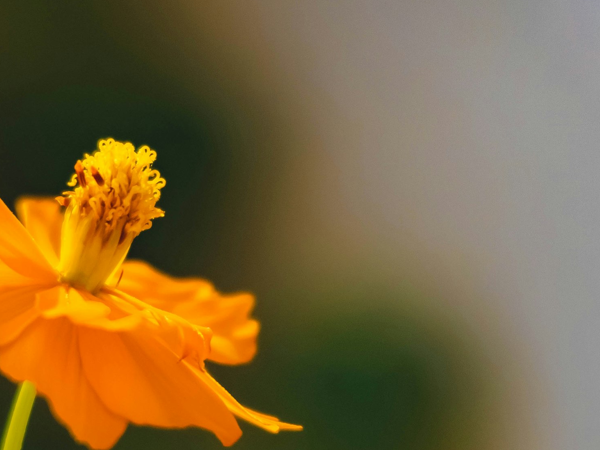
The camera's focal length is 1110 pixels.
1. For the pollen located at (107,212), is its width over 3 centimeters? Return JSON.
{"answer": false}
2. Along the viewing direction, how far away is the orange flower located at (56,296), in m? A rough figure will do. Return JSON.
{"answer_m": 0.11}
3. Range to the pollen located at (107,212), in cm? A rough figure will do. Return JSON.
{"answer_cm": 12}
